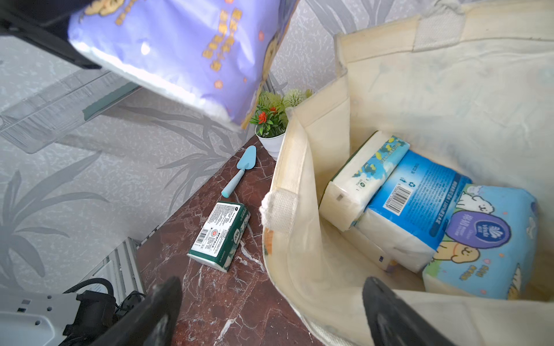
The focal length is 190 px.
What's the depth to the surface at (213,233), in cm? Number only.

44.4

Compute the depth of the surface at (57,287) in camera coordinates. Answer in cm. Number only.

56.8

From where this photo was taken, how far away is the surface at (338,66), in cm? Number only.

21.3

